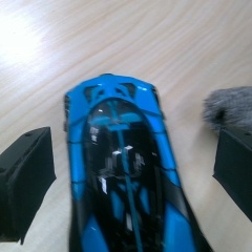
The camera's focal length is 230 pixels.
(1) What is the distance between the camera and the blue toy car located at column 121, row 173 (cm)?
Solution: The camera is 12.1 cm from the blue toy car located at column 121, row 173.
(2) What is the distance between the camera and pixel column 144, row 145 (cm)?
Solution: The camera is 13.3 cm from pixel column 144, row 145.
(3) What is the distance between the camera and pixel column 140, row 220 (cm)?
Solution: The camera is 11.3 cm from pixel column 140, row 220.
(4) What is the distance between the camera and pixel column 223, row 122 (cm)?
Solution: The camera is 15.4 cm from pixel column 223, row 122.
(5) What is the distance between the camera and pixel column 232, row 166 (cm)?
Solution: The camera is 8.8 cm from pixel column 232, row 166.
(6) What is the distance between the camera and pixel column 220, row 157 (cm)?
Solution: The camera is 9.7 cm from pixel column 220, row 157.
